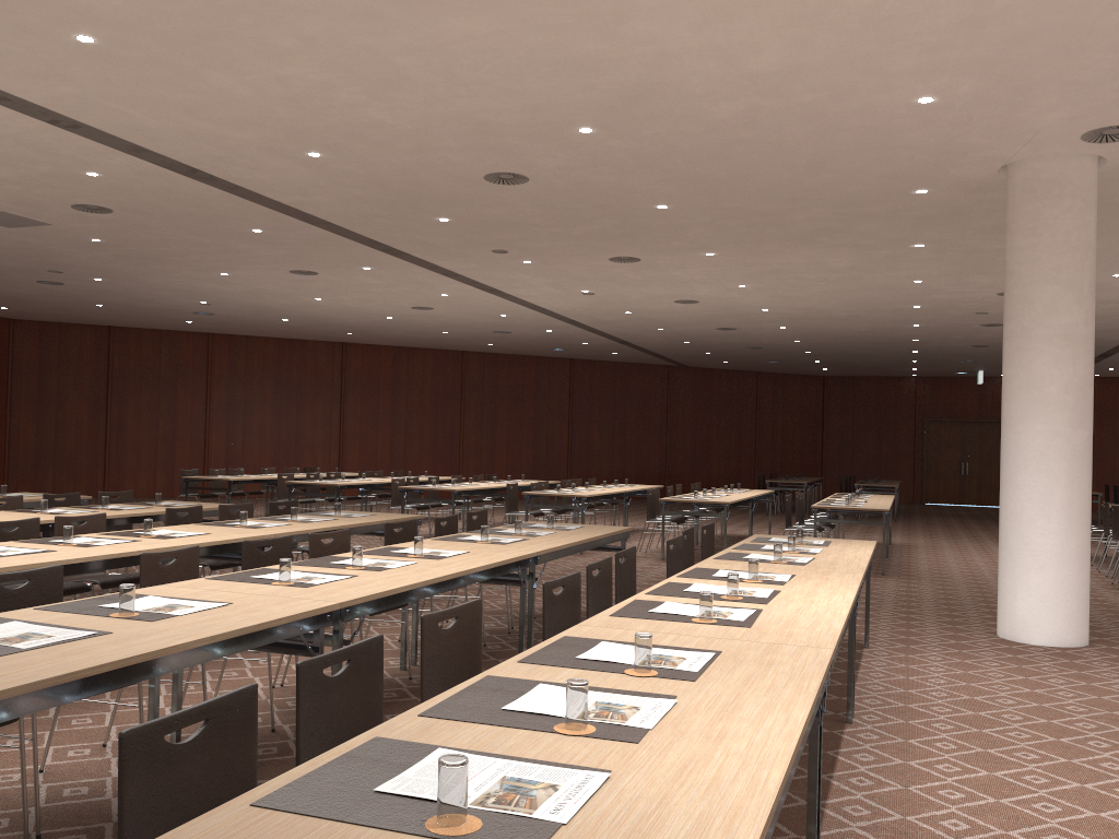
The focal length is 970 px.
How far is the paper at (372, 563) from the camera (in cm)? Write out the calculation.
Opposite edges: (330, 562), (410, 565)
Actual span ≈ 45.1 cm
Apparent span = √((410 - 330)² + (565 - 562)²) = 80 px
Depth = focal length · actual span / apparent span = 970 · 45.1 / 80 = 546.8 cm
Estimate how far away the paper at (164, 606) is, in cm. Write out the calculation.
Opposite edges: (101, 605), (226, 604)
Actual span ≈ 50.2 cm
Apparent span = √((226 - 101)² + (605 - 604)²) = 125 px
Depth = focal length · actual span / apparent span = 970 · 50.2 / 125 = 389.6 cm
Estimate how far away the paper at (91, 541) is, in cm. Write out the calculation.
Opposite edges: (50, 539), (132, 542)
Actual span ≈ 51.7 cm
Apparent span = √((132 - 50)² + (542 - 539)²) = 82 px
Depth = focal length · actual span / apparent span = 970 · 51.7 / 82 = 611.6 cm
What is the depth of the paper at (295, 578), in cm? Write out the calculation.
Opposite edges: (252, 575), (347, 578)
Actual span ≈ 46.9 cm
Apparent span = √((347 - 252)² + (578 - 575)²) = 95 px
Depth = focal length · actual span / apparent span = 970 · 46.9 / 95 = 478.9 cm
